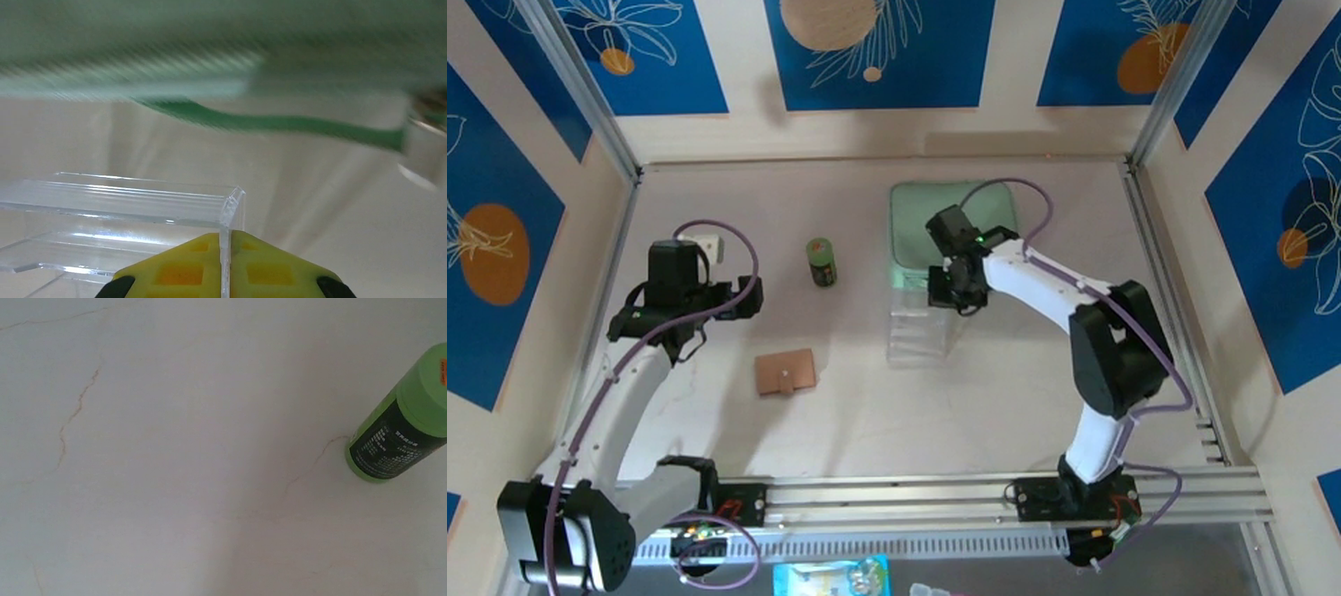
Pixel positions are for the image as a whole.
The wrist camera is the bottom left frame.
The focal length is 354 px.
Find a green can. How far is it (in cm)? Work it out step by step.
Pixel: (417, 414)
Edges: (399, 380), (443, 444)
Apparent size = √((443 − 399)² + (444 − 380)²) = 78 px
Actual size ≈ 4.7 cm
Distance from the camera = focal length × actual size ÷ apparent size = 354 × 4.7 ÷ 78 = 21.3 cm
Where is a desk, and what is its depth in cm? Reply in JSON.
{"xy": [197, 459], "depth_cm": 28.2}
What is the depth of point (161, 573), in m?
0.254
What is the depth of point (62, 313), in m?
0.320
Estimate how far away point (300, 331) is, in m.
0.328
